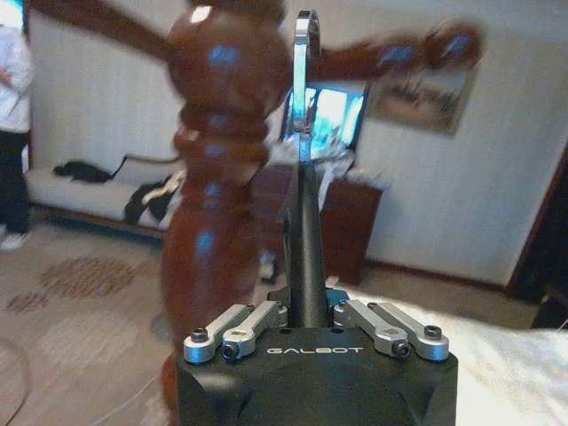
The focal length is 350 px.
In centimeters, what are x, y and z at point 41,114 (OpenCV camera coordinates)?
(-233.2, -98.1, 331.1)

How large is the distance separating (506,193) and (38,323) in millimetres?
3757

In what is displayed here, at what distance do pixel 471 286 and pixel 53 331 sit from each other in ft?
11.603

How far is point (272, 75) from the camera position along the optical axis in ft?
0.769

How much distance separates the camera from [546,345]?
149.0 centimetres

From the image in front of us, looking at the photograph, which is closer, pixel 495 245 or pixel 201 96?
pixel 201 96

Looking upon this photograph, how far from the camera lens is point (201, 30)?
21.6cm

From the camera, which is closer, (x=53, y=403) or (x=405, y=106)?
(x=53, y=403)

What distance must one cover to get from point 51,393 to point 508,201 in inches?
145.47

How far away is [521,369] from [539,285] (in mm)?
2522

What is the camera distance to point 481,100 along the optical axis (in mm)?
3041

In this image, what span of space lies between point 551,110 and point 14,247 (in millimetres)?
4502

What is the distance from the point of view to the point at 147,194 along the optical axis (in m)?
2.833

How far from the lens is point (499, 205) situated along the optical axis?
3.289 meters

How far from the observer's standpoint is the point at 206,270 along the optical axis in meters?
0.263

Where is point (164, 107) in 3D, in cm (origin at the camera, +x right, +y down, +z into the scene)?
(-111.8, -101.6, 322.5)

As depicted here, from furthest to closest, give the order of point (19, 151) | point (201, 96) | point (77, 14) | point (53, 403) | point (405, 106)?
point (405, 106) > point (19, 151) > point (53, 403) > point (201, 96) > point (77, 14)

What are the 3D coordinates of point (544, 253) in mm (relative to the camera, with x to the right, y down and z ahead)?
(2372, 328, 3176)

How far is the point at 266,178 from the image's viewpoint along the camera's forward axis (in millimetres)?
2857

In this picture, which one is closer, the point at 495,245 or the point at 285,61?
the point at 285,61

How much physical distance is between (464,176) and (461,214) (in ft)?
1.207

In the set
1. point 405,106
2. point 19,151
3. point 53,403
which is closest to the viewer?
point 53,403

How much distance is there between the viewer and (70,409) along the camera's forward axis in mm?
1444
